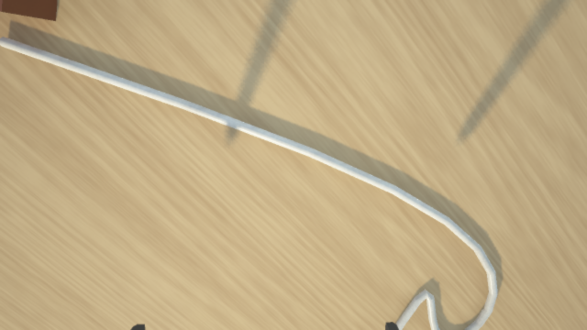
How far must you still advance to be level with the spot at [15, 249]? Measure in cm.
Looks like 3.2 cm.
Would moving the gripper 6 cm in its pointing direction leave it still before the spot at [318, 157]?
no
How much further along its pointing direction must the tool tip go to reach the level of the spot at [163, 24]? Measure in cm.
2.7 cm from the fingertips.
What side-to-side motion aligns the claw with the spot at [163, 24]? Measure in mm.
About 36 mm left.
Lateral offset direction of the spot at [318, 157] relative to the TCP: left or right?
I'm going with right.
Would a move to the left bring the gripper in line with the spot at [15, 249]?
yes
